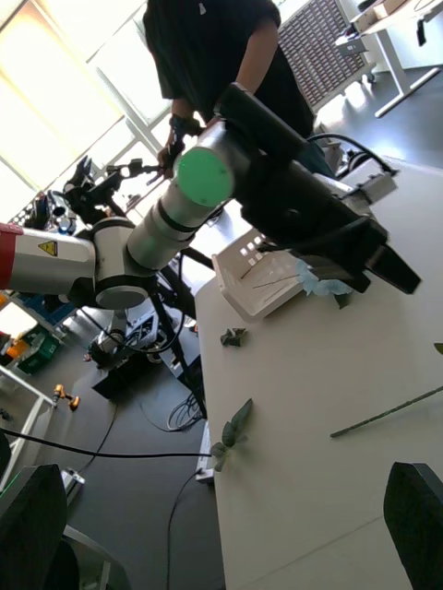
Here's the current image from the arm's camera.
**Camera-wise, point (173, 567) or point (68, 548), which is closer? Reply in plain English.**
That would be point (68, 548).

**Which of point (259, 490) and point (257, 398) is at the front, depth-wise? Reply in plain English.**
The nearer one is point (259, 490).

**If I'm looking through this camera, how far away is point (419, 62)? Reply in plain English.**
Approximately 3144 mm.

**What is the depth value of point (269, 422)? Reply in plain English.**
I'd say 635 mm.

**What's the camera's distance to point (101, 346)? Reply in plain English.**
It's 2719 mm away.

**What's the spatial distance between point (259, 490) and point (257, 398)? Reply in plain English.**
About 175 mm, straight-line.

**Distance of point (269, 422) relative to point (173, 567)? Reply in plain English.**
roughly 1163 mm

